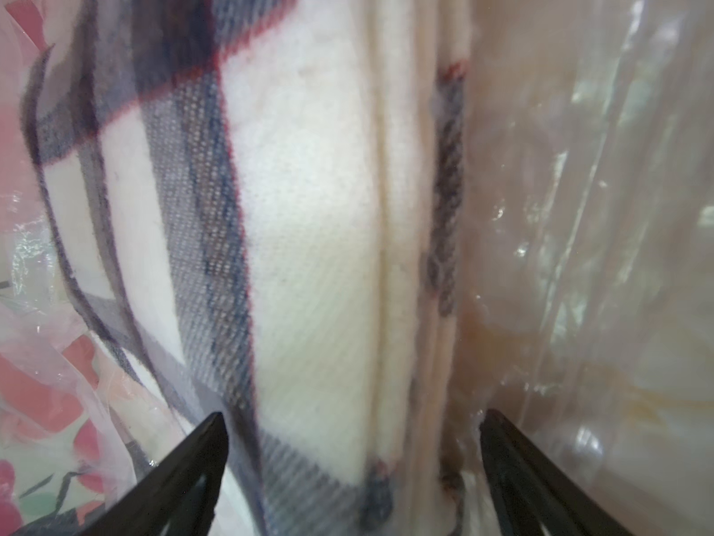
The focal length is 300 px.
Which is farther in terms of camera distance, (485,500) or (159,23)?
(485,500)

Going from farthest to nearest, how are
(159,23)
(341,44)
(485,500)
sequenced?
(485,500), (159,23), (341,44)

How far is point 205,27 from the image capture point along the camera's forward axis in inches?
2.43

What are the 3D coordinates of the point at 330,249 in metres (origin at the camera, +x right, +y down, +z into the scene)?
(-0.006, -0.004, 0.065)

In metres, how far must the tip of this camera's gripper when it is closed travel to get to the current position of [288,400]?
0.026

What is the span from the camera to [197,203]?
3.22 inches

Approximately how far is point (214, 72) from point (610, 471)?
0.452 feet

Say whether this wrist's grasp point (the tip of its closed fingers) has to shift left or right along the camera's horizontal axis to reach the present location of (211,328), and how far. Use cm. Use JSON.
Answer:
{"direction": "left", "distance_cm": 4.4}

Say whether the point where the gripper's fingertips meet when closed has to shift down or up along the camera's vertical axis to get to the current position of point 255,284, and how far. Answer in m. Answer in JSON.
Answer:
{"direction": "up", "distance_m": 0.045}

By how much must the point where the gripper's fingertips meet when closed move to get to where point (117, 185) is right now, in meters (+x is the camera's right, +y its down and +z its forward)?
(-0.086, -0.077, 0.011)

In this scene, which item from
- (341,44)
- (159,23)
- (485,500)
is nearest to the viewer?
(341,44)

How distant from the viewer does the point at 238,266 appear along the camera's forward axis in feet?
0.263

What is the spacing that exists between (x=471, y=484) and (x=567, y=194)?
94mm

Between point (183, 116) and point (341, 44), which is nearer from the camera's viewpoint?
point (341, 44)

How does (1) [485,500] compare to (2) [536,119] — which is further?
(1) [485,500]

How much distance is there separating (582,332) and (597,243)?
0.076 ft

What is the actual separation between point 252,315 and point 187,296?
3.2 cm

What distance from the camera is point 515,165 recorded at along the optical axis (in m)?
0.088

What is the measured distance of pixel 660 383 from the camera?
0.077 metres

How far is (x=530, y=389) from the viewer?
0.095m

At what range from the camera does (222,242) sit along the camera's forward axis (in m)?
0.081

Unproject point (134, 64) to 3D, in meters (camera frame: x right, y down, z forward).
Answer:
(-0.064, -0.054, 0.083)

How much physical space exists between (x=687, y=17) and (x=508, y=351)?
8.4 cm

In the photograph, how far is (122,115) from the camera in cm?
9.3

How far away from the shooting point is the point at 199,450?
0.271ft

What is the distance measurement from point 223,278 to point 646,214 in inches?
4.29

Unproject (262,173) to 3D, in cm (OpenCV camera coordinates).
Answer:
(-2.1, -2.0, 6.6)
